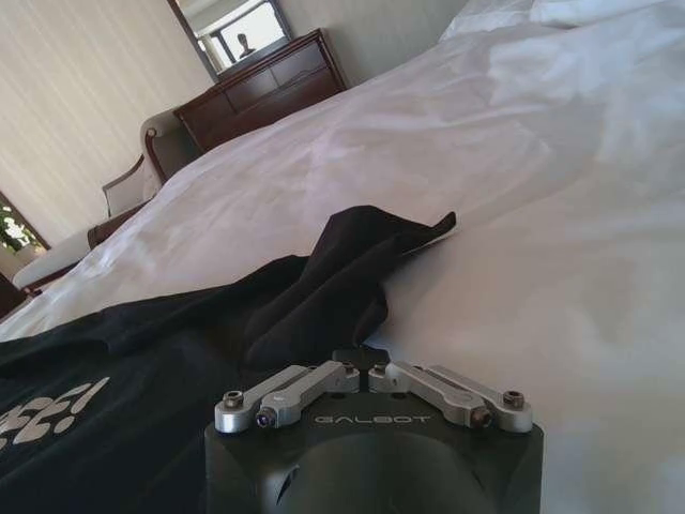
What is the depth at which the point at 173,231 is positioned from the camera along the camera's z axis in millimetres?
703

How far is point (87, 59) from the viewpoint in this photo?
3.247 meters

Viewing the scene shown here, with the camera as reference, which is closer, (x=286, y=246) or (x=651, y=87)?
(x=651, y=87)

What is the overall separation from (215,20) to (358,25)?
1040 millimetres

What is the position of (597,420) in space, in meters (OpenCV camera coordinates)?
(0.086, 0.053, 0.137)

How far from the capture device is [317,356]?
23.8cm

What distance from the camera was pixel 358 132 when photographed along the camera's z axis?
65.1cm

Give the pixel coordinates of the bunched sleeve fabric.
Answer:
(320, 289)

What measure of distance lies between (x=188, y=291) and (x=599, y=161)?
0.396 m

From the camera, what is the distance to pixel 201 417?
238 mm

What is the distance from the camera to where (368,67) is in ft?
10.429

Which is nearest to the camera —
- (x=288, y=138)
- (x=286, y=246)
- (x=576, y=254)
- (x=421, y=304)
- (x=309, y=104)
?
(x=576, y=254)

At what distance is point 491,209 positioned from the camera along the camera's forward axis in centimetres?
32.1

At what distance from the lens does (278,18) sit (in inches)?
117.94

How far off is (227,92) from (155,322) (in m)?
2.817

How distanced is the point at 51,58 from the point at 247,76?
173.1 centimetres

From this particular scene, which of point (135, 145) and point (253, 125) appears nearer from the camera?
point (253, 125)

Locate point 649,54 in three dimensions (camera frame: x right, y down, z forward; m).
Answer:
(0.275, -0.181, 0.367)
